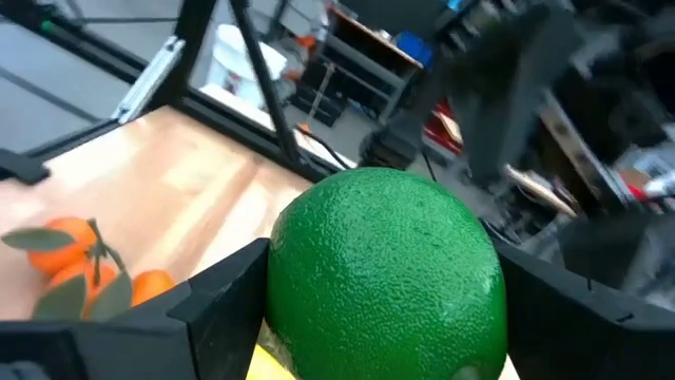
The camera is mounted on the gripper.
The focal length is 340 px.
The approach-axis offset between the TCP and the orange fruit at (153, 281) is twelve centimetres.
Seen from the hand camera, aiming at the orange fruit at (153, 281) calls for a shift down.
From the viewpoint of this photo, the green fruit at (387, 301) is seven centimetres away.
